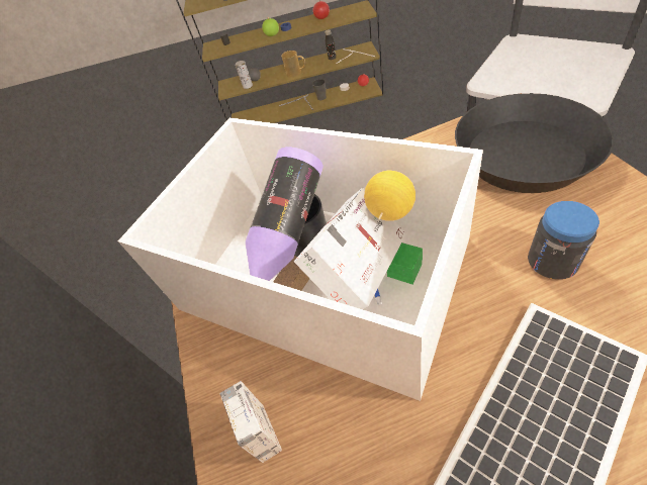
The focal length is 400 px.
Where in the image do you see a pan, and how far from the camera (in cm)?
(535, 140), 72.0 cm

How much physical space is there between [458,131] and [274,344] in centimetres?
48.3

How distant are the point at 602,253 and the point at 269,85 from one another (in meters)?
1.92

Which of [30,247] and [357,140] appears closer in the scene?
[357,140]

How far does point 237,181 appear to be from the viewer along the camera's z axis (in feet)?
2.21

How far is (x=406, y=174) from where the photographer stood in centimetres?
55.8

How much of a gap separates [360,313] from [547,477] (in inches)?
9.95

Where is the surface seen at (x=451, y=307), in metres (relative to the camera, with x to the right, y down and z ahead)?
(0.174, 0.089, 0.550)

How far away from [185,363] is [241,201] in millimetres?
277

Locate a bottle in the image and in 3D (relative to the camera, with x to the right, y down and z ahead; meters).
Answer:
(282, 211), at (-0.052, -0.039, 0.514)

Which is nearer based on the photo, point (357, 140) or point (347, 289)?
point (347, 289)

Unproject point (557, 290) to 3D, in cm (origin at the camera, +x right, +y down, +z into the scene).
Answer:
(31.2, 6.4, 53.9)

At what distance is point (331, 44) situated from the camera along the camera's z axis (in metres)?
2.14

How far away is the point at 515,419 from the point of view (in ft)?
1.43

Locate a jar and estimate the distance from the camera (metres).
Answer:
[563,239], 0.489 metres

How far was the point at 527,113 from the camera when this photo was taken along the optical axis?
29.66 inches

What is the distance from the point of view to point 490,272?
1.883ft

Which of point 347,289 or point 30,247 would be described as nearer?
point 347,289

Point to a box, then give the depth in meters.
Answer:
(352, 254), 0.476 meters

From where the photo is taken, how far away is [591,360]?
0.46m

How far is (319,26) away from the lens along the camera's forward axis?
1.99 meters
